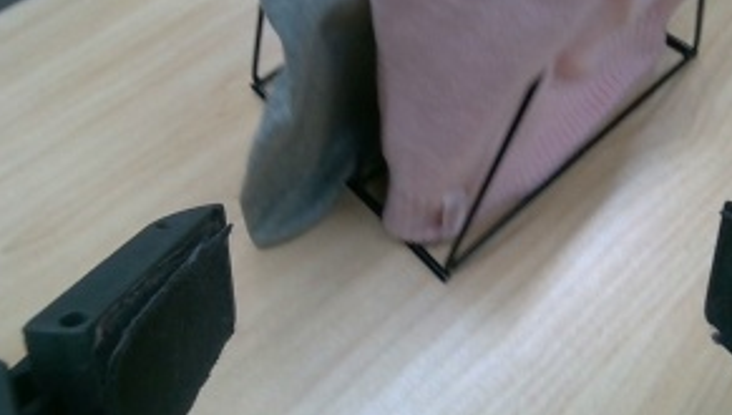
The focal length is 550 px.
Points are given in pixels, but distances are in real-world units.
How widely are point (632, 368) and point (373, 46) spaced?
16.3 cm

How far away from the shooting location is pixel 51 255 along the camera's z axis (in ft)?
0.918

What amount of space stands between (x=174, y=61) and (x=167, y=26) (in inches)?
1.34

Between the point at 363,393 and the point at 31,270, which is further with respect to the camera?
the point at 31,270

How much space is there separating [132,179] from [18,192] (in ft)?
0.203

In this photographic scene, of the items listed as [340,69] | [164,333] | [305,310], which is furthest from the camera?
[305,310]

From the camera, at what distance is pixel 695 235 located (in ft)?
0.773

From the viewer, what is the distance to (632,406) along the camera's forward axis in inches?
8.15

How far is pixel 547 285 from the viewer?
0.235 m

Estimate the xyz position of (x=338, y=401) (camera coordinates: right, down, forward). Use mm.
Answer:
(-11, 79, 225)

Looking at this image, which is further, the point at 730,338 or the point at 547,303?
the point at 547,303

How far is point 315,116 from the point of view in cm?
20.5

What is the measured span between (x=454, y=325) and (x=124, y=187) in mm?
184

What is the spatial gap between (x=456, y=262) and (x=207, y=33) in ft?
0.709

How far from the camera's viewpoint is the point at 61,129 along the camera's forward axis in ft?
1.054

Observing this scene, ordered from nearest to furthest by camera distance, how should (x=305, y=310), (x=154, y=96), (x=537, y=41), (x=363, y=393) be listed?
1. (x=537, y=41)
2. (x=363, y=393)
3. (x=305, y=310)
4. (x=154, y=96)

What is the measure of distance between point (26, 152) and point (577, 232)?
0.973 ft

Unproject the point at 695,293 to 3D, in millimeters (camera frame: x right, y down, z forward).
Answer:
(142, 37, 224)

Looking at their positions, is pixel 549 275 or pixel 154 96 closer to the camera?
pixel 549 275

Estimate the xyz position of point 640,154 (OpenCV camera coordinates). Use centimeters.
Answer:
(13.6, -2.6, 26.0)

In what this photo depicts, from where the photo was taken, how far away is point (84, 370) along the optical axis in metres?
0.061

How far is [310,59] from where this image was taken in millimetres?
176

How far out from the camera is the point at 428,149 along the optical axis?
0.189m
